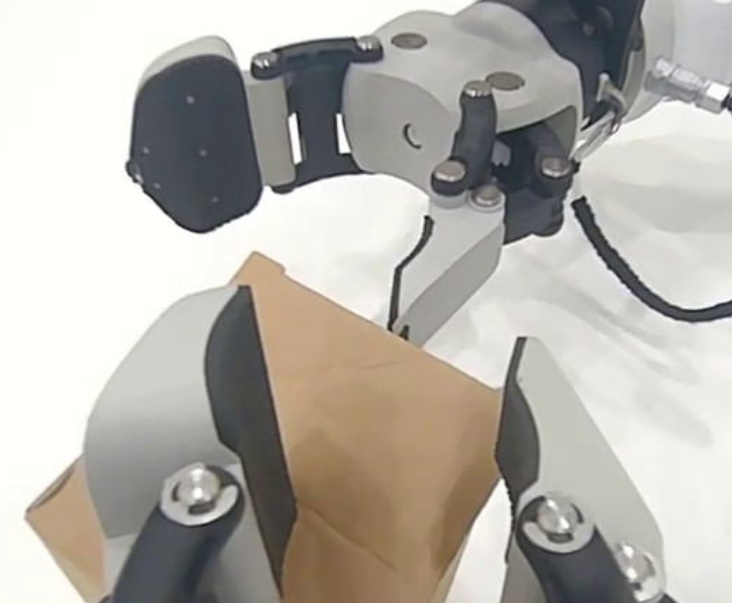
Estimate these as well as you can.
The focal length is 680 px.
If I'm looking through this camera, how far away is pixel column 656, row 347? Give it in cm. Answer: ~29.5 centimetres.
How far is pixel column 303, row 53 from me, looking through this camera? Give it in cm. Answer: ~21.6 centimetres.
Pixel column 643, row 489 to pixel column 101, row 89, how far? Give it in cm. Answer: ~37.0 centimetres.
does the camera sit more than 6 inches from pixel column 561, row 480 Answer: No.
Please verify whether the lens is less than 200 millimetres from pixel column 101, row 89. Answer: No.
